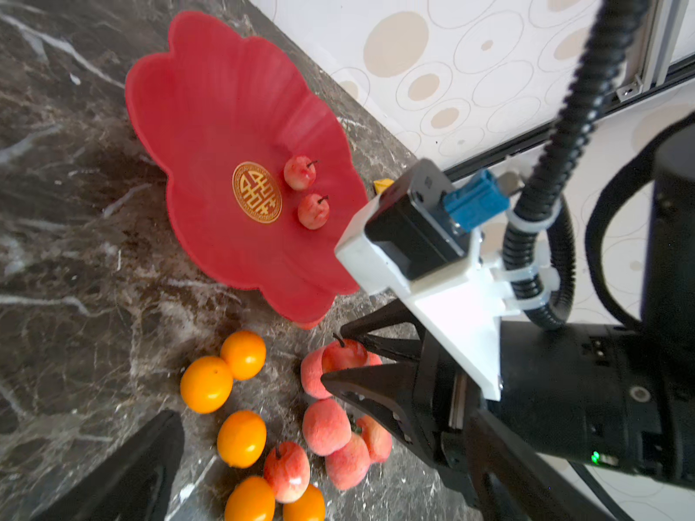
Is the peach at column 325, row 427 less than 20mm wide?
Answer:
no
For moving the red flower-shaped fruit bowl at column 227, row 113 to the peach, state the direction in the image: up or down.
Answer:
down
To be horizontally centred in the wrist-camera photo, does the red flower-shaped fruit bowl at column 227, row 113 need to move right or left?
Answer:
right
